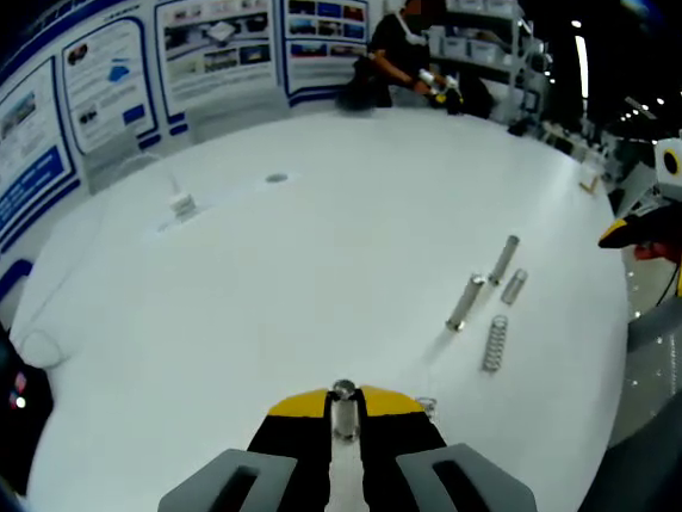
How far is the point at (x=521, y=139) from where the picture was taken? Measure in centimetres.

About 97.2cm.

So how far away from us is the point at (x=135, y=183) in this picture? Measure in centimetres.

About 53.7cm.

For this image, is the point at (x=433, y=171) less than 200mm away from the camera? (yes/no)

No.

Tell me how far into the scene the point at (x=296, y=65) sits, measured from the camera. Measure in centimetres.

About 172.1cm.

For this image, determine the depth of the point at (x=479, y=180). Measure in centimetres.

About 44.3cm.

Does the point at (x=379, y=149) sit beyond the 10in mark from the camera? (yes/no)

Yes.

